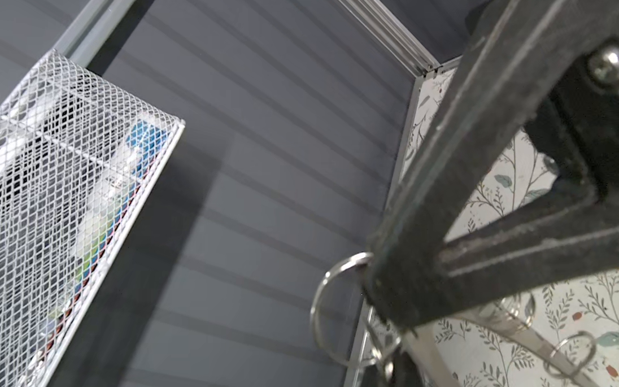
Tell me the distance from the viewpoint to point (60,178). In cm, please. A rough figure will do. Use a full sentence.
Point (60,178) lies at roughly 38 cm from the camera.
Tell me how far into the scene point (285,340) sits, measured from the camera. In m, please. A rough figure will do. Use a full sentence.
Point (285,340) is at a depth of 0.55 m.
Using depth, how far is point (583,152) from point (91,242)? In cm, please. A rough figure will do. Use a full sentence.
distance from point (583,152) to point (91,242) is roughly 38 cm
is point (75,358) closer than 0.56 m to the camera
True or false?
True.
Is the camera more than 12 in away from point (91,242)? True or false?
True.
